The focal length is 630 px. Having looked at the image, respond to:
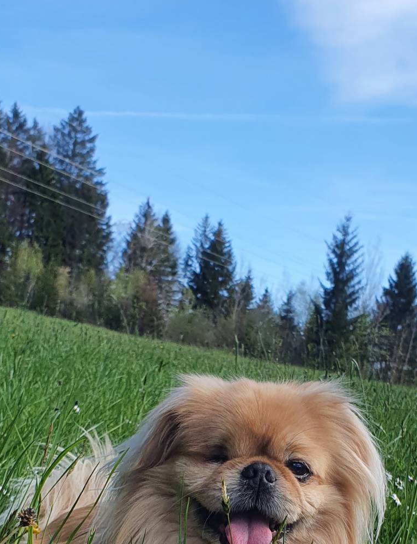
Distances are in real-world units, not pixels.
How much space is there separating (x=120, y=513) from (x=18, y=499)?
1.26ft

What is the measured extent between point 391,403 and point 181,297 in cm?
4665

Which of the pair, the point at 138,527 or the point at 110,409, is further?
the point at 110,409

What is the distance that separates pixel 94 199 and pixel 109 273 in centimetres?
740

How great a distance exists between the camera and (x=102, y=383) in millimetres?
4969

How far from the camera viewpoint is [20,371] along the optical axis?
4.59 m

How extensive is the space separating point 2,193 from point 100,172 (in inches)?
380

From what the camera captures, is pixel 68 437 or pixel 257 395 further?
pixel 68 437

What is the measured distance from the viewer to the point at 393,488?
333 cm

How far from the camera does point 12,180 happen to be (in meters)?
58.6

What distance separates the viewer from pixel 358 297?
4824 cm

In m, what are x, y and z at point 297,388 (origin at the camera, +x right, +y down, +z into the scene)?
(0.35, 0.45, 2.43)

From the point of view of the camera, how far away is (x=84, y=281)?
4973 cm

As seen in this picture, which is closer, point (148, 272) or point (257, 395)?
point (257, 395)

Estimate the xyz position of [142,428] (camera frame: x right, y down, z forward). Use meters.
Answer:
(-0.24, 0.57, 2.30)

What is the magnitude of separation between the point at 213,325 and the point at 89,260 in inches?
1384

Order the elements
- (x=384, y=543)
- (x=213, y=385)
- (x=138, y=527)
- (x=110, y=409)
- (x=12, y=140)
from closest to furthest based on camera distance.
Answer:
(x=138, y=527) → (x=213, y=385) → (x=384, y=543) → (x=110, y=409) → (x=12, y=140)

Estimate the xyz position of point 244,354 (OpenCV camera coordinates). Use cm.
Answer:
(36, 82, 626)

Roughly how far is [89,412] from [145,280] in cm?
4209

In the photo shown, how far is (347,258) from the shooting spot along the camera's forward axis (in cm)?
4860

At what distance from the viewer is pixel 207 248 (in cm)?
5650

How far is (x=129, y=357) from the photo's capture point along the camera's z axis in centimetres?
783

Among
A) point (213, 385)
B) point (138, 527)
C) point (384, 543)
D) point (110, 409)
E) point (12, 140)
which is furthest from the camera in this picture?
point (12, 140)
